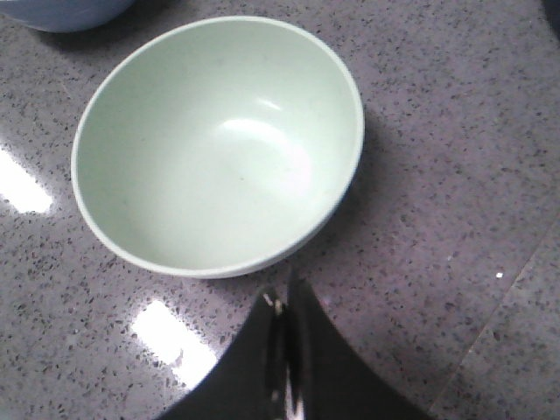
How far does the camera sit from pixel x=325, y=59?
I'd estimate 20.1 centimetres.
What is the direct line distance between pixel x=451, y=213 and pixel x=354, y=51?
11.9 centimetres or so.
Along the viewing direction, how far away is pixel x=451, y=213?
Depth: 21.3 centimetres.
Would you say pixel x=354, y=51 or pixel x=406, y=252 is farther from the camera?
pixel x=354, y=51
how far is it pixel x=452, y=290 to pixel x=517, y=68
They're about 13.3 centimetres apart.
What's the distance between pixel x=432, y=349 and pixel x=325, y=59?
14.0 centimetres
